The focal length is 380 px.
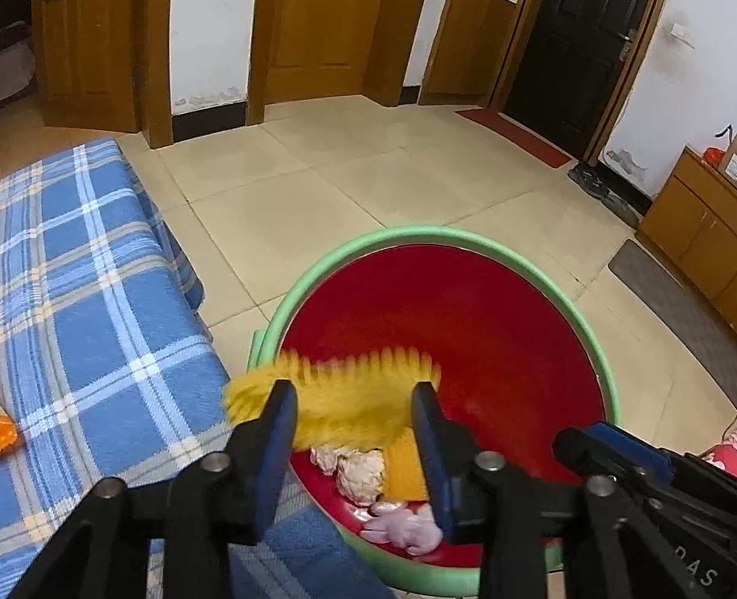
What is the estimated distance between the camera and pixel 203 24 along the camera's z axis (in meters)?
1.044

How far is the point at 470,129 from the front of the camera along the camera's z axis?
6.763 feet

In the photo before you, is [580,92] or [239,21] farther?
[580,92]

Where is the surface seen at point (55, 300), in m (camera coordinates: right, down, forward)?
(-0.180, 0.001, 0.161)

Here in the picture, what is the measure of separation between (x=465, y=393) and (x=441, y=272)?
6.46 inches

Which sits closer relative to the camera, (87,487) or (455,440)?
(455,440)

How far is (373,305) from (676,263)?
2.010 metres

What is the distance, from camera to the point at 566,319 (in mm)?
263

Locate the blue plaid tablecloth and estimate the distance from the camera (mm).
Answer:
[77,319], 158 mm

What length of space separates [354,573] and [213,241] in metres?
1.037

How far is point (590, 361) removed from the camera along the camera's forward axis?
0.243m

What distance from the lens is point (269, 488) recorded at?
0.252 ft

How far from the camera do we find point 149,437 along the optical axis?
133 millimetres

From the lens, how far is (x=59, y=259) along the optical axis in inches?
7.03

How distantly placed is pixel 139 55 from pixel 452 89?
195.8 centimetres

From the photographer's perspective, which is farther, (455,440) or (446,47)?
(446,47)

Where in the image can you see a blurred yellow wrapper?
(339, 386)

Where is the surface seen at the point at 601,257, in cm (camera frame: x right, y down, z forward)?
(101.7, -18.1, 140.3)

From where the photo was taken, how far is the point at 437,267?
29.7cm
